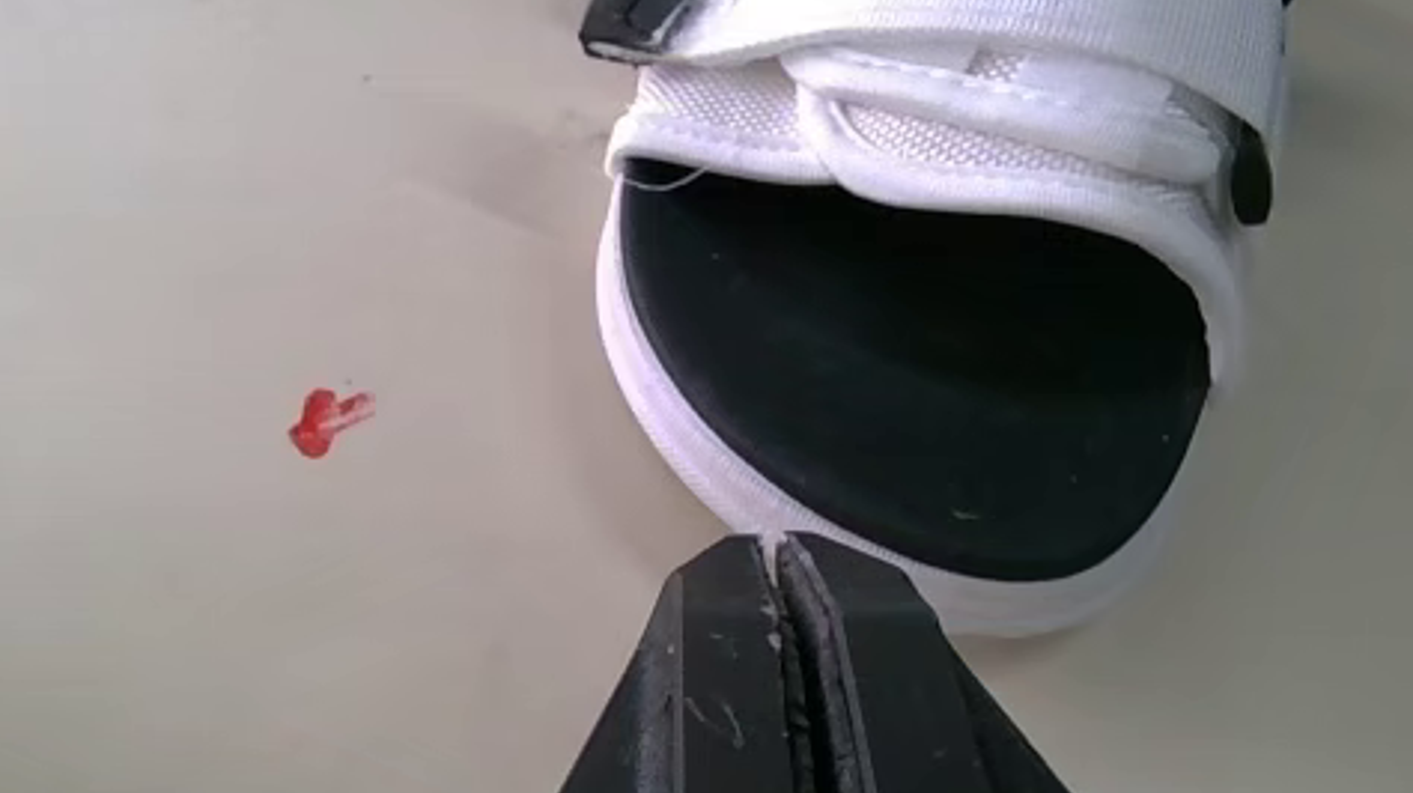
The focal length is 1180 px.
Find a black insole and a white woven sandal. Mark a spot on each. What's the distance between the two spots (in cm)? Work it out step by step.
Black insole: pixel (970, 386), depth ≈ 16.5 cm
White woven sandal: pixel (943, 141), depth ≈ 15.3 cm
Offset in the image plane ≈ 3.2 cm
Depth offset = 16.5 − 15.3 = 1.2 cm
Straight-line distance = √(offset in the image plane² + depth offset²) = √(3.2² + 1.2²) = 3.4 cm
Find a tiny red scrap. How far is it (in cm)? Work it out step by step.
Position in the image: (326, 415)
Opposite edges: (293, 443), (352, 394)
Apparent span = √((352 − 293)² + (443 − 394)²) = 77 px
Real span ≈ 1.3 cm
Distance = focal length × real span / apparent span = 1180 × 1.3 / 77 = 19.9 cm
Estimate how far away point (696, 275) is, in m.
0.177
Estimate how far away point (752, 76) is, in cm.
17.3
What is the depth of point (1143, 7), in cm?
14.8
